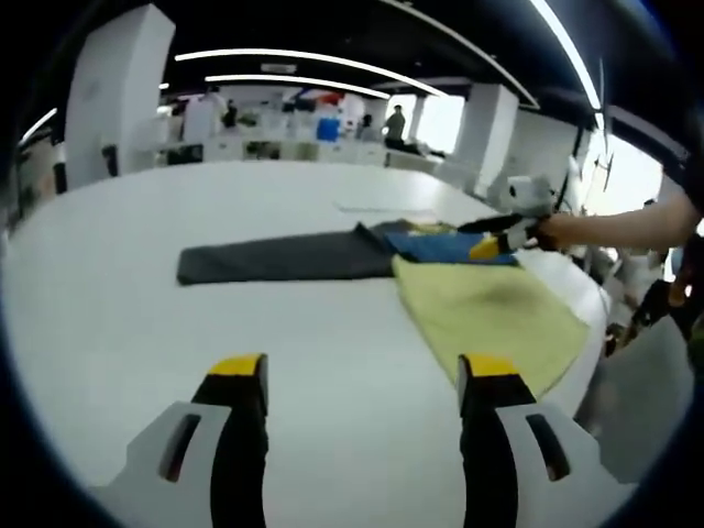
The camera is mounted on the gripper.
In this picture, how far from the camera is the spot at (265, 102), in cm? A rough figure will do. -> About 475 centimetres from the camera.
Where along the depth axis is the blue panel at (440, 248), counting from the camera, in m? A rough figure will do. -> Estimated at 0.44 metres.
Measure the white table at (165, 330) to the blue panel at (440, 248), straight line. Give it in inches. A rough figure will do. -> They're about 18 inches apart.
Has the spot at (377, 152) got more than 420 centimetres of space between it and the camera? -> No.
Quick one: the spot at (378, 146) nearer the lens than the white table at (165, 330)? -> No.
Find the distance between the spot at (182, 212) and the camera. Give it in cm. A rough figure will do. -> About 39 centimetres from the camera.
